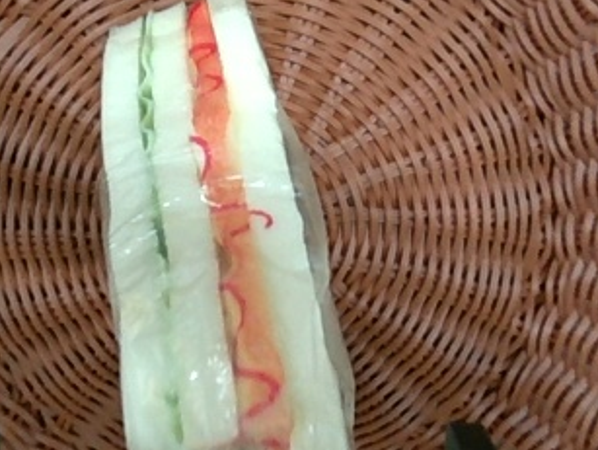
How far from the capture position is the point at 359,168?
0.268 m

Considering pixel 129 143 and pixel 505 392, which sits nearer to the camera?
pixel 129 143

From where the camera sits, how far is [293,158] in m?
0.198

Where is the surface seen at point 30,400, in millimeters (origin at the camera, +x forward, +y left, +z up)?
(282, 100, -65)

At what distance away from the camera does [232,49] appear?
0.669 ft

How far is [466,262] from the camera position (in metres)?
0.276

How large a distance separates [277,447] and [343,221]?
11.9 centimetres

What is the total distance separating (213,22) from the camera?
21.0 centimetres

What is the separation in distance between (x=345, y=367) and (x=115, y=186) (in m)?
0.074

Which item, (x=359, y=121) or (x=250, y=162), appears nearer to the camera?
(x=250, y=162)

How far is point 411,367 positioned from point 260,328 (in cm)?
12.5

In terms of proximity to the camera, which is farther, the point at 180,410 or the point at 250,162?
the point at 250,162

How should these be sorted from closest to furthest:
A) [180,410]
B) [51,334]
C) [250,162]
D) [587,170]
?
[180,410], [250,162], [587,170], [51,334]

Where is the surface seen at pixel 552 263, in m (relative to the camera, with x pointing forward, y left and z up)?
(0.271, -0.090, -0.014)

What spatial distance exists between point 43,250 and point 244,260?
4.83 inches

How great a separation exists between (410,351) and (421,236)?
0.144 feet

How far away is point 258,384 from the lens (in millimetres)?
169

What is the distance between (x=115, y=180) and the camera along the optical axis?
19.4 cm

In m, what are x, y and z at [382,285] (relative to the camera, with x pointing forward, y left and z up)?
(0.277, -0.030, -0.022)

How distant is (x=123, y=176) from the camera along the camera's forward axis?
19.3cm

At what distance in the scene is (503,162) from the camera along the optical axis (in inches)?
10.54

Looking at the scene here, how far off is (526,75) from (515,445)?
0.129 metres

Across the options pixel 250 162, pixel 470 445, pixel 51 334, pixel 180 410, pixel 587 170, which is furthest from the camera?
pixel 51 334
